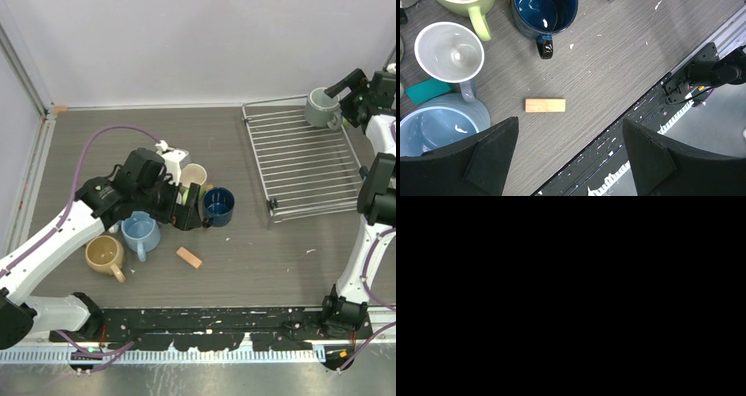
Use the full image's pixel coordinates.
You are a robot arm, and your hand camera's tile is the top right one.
- how far left-right is the white cup seen at <449, 50> relative to the hand
[cm]
- left: 18 centimeters
- left or right of the gripper, the teal block seen at <426, 91>?
- left
- How deep is the white cup seen at <449, 50> relative to the fingertips, in the gripper's pointing direction, in cm?
- approx. 14 centimeters
- By how much should the gripper move forward to bring its tips level with the teal block seen at <426, 91>, in cm?
- approx. 9 centimeters
